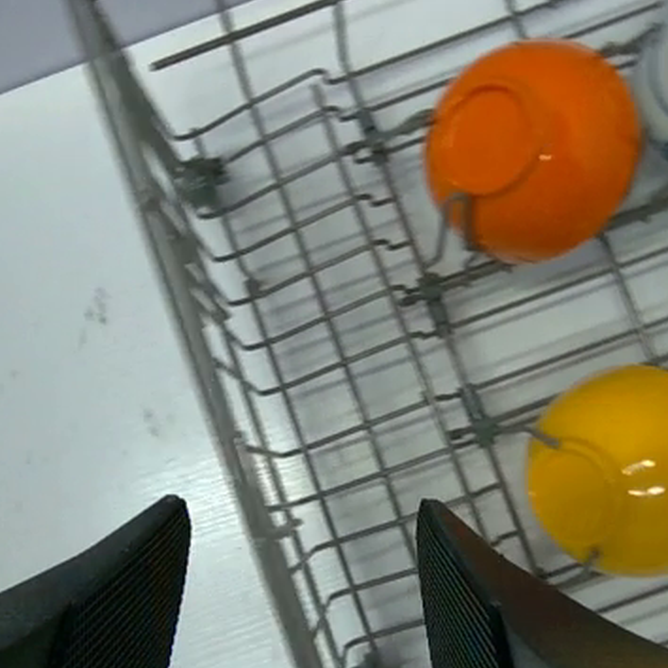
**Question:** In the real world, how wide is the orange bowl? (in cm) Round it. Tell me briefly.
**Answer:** About 11 centimetres across.

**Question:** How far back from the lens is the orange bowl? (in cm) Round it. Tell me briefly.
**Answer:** About 35 centimetres.

